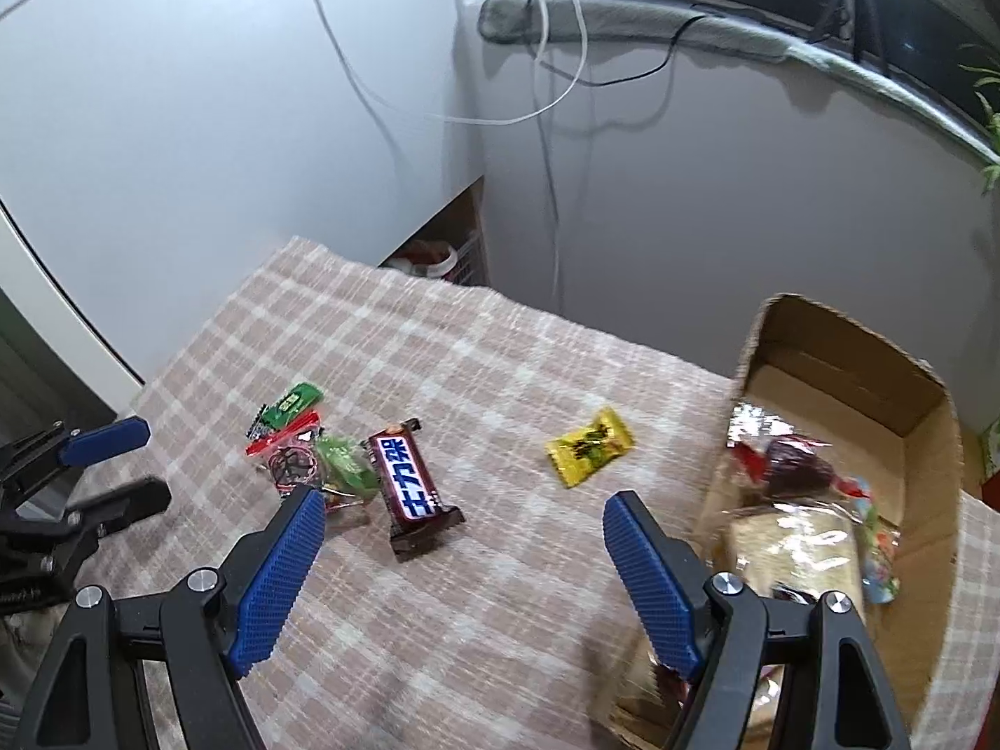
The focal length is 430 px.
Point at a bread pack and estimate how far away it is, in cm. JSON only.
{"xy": [788, 547], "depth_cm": 14.6}
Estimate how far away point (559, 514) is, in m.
0.219
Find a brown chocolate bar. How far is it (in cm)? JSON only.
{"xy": [413, 488], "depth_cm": 22.0}
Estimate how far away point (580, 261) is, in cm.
72.3
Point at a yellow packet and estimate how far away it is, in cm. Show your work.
Position in the image: (588, 444)
Opposite edges: (578, 429), (602, 468)
Apparent size = √((602 − 578)² + (468 − 429)²) = 46 px
Actual size ≈ 2.6 cm
Distance from the camera = focal length × actual size ÷ apparent size = 430 × 2.6 ÷ 46 = 24.3 cm
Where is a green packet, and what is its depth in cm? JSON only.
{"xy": [293, 402], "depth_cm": 27.9}
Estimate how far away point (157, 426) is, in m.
0.298
